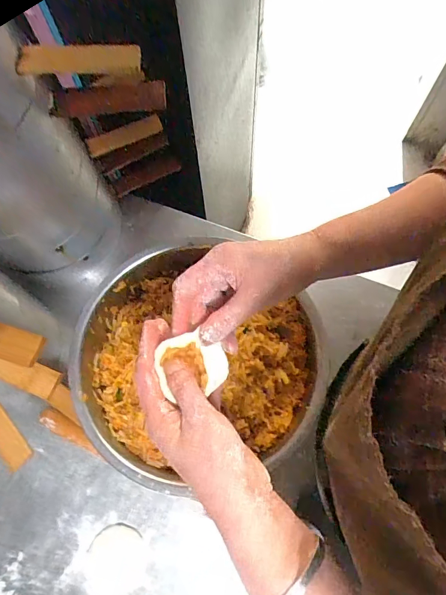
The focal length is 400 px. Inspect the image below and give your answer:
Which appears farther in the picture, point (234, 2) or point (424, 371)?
point (234, 2)

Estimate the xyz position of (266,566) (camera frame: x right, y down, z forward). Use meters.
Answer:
(0.025, 0.156, 0.233)

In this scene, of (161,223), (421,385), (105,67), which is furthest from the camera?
(161,223)

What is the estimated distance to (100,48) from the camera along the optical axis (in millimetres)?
332

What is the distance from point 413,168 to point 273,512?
1542mm

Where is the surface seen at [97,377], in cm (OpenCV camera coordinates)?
(-15.4, 9.8, 49.0)

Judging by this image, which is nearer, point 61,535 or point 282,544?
point 282,544

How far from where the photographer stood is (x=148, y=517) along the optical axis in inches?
19.76

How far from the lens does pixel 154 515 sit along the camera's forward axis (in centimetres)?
50.2

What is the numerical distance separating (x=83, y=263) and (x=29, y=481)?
0.971 feet

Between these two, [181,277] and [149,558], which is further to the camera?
[149,558]

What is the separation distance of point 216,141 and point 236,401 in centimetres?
91.7

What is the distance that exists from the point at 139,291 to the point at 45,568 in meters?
0.356

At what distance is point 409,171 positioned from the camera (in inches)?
59.24

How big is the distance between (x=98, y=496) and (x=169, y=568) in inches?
4.87

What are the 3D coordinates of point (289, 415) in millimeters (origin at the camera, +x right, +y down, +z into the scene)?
(77, 137, 465)

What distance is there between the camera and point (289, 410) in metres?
0.470

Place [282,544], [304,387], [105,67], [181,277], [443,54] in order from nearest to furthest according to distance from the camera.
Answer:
1. [282,544]
2. [181,277]
3. [105,67]
4. [304,387]
5. [443,54]

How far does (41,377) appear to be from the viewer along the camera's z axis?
0.355 meters

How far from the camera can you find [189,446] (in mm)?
257

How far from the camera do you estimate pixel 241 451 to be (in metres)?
0.260

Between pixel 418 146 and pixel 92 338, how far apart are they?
143.6 cm

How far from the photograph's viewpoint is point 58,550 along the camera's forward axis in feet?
1.621
